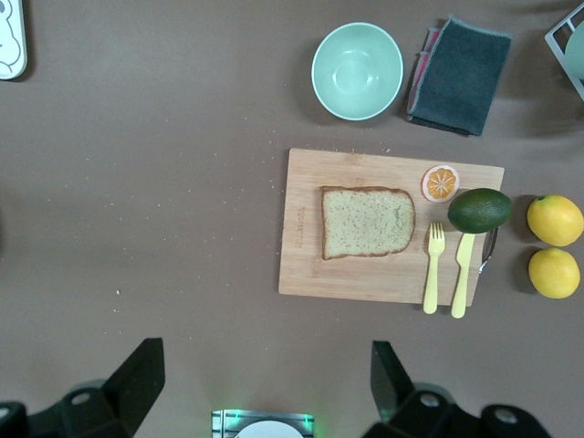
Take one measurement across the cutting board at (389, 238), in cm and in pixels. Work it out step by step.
Real span ≈ 23.4 cm
Opposite edges: (385, 300), (396, 158)
Span in the image = √((396 − 385)² + (300 − 158)²) = 142 px
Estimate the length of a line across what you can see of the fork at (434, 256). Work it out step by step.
Real span ≈ 15.5 cm
Opposite edges: (430, 313), (438, 222)
Span in the image = √((438 − 430)² + (313 − 222)²) = 91 px
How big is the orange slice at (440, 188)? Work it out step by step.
Real span ≈ 5.6 cm
Opposite edges: (440, 165), (440, 202)
Span in the image = 202 − 165 = 37 px
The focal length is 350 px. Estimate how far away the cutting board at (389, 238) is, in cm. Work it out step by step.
Distance from the camera = focal length × real span / span in the image = 350 × 23.4 / 142 = 57.7 cm
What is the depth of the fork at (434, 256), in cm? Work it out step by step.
Distance from the camera = focal length × real span / span in the image = 350 × 15.5 / 91 = 59.6 cm
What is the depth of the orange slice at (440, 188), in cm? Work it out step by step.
Distance from the camera = focal length × real span / span in the image = 350 × 5.6 / 37 = 53.0 cm
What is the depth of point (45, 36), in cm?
49.4
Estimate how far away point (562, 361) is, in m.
0.639
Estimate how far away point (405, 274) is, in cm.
57.8
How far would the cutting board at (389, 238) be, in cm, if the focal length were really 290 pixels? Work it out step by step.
Distance from the camera = focal length × real span / span in the image = 290 × 23.4 / 142 = 47.8 cm
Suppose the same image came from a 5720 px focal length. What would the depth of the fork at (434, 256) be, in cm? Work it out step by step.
Distance from the camera = focal length × real span / span in the image = 5720 × 15.5 / 91 = 974.3 cm
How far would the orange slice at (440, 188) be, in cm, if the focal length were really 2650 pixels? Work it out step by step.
Distance from the camera = focal length × real span / span in the image = 2650 × 5.6 / 37 = 401.1 cm
